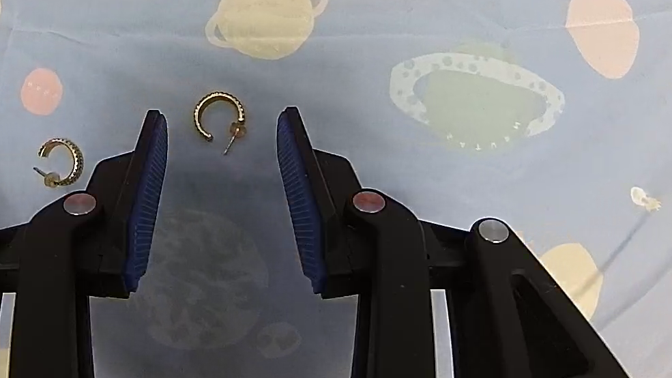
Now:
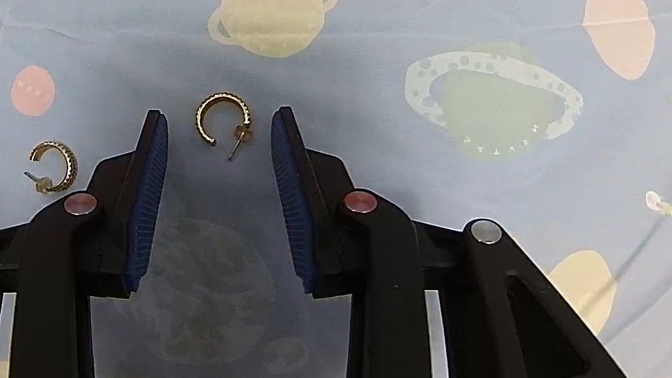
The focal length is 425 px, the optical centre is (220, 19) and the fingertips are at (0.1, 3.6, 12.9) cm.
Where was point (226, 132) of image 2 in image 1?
[222, 129]
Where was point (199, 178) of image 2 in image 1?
[196, 172]
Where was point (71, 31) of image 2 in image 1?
[76, 35]
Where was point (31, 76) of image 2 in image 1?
[39, 77]
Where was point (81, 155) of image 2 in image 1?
[87, 151]
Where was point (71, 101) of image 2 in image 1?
[78, 100]
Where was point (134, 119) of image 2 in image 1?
[135, 118]
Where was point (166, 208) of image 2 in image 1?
[166, 200]
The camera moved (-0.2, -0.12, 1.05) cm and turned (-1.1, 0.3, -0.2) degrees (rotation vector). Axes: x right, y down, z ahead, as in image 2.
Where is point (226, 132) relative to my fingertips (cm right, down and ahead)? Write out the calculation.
Match in image 1: (222, 129)
Lens distortion: too large to triangulate
Depth by eye ≈ 13.0 cm
Right of the camera = (x - centre x) × depth / focal length = (226 - 220) × 13.0 / 425 = 0.2 cm
Down from the camera = (y - centre y) × depth / focal length = (132 - 19) × 13.0 / 425 = 3.5 cm
From the fingertips = (right, down, depth) - fingertips = (0.2, 3.5, 13.0) - (0.1, 3.6, 12.9) = (0.1, -0.1, 0.1) cm
Between the fingers? yes
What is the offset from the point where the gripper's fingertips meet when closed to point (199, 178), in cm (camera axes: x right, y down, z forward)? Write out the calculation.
Match in image 1: (196, 172)
Lens distortion: small
Without the rotation = (196, 172) rotated by (1.1, -0.3, 0.2) degrees = (193, 163)
Parallax in y = 163 - 178 = -15 px
Pixels from centre = 163 - 19 = 144 px
Depth = (focal length × move down - pixels from centre × move ahead) / parallax = (425 × (-0.12) - 144 × 1.05) / (-15) = (-51 - 151.2) / (-15) = -202.2 / (-15) = 13.5 cm
Right of the camera ≈ -0.7 cm
Down from the camera ≈ 5.3 cm
From the fingertips = (right, down, depth) - fingertips = (-0.7, 5.3, 13.5) - (0.1, 3.6, 12.9) = (-0.8, 1.7, 0.6) cm
Between the fingers? maybe
